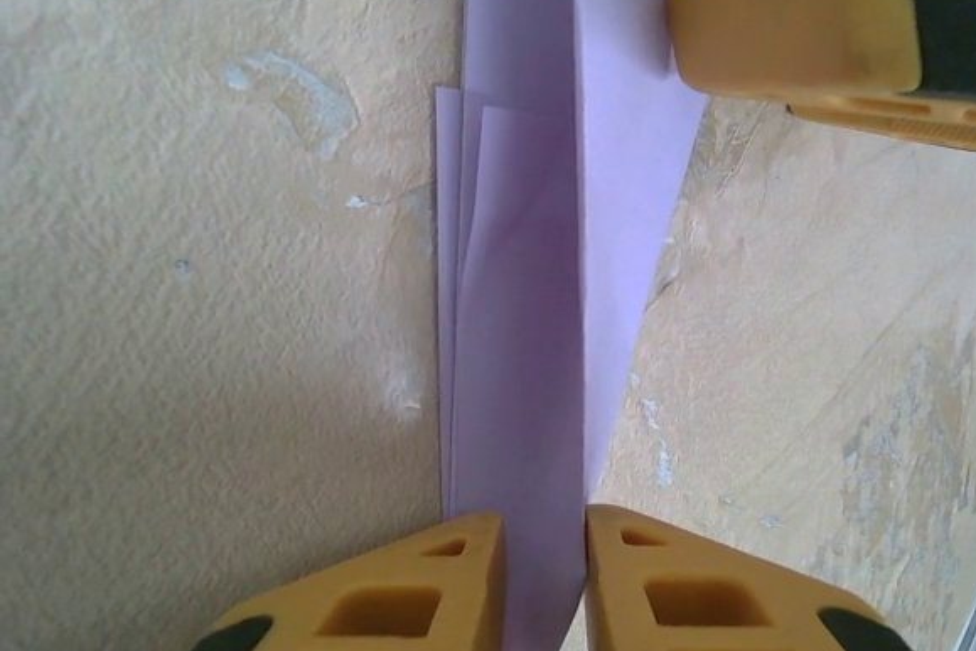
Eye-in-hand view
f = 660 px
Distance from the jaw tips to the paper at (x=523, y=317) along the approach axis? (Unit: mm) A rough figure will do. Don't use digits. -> twelve millimetres
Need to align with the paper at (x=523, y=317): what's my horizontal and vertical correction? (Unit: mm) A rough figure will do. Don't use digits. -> left: two millimetres, up: twenty-nine millimetres
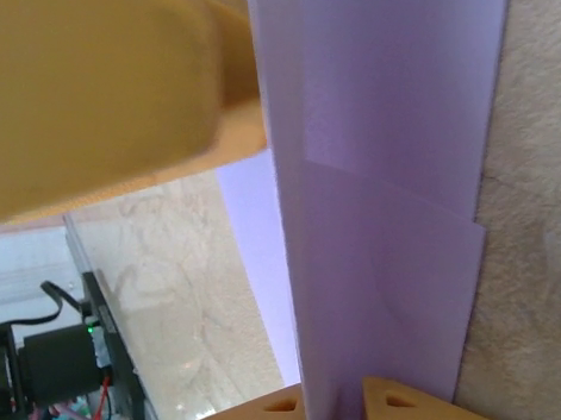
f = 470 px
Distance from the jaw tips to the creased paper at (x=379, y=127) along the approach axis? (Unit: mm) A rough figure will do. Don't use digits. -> eleven millimetres
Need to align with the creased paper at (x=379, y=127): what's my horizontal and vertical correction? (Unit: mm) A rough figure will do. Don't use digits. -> right: six millimetres, up: fifty-two millimetres
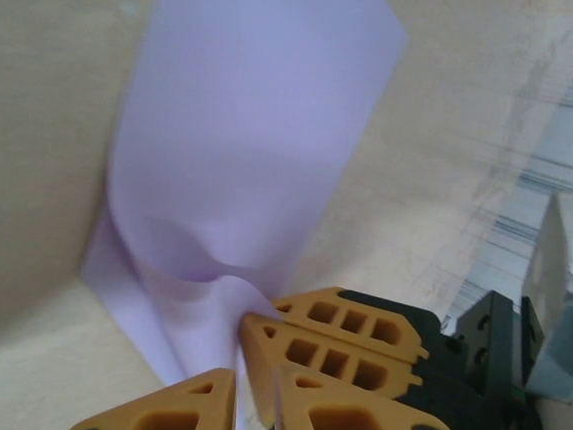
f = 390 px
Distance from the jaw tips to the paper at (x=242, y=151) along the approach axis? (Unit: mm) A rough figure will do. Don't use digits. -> forty-six millimetres
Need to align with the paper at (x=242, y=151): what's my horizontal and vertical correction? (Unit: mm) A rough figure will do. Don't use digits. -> left: three millimetres, up: forty-four millimetres
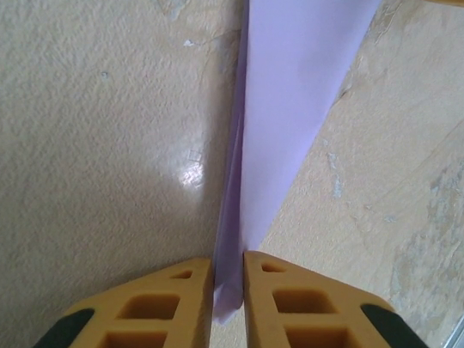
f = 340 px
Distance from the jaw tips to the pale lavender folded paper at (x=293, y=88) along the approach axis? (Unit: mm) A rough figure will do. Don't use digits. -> twenty-four millimetres
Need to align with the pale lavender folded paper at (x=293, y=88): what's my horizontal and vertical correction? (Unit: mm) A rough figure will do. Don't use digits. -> right: twenty millimetres, up: forty-five millimetres
